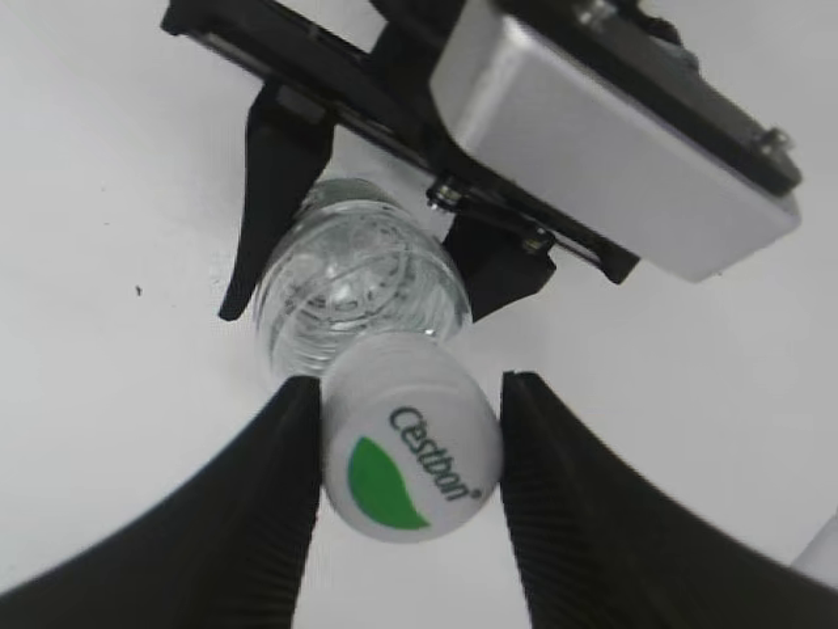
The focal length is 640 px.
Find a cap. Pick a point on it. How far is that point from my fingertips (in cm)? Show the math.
Where the fingertips would meet: at (416, 425), depth ≈ 12.1 cm
Cap: at (409, 456), depth ≈ 10.2 cm
Ahead = object depth - fingertip depth = 10.2 - 12.1 = -1.9 cm
Right of the fingertips ≈ -0.1 cm
Down from the fingertips ≈ 0.1 cm
Total distance = √(ahead² + right² + down²) = √((-1.9)² + (-0.1)² + 0.1²) = 1.9 cm
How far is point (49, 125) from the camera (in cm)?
24.1
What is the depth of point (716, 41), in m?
0.285
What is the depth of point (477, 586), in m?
0.334
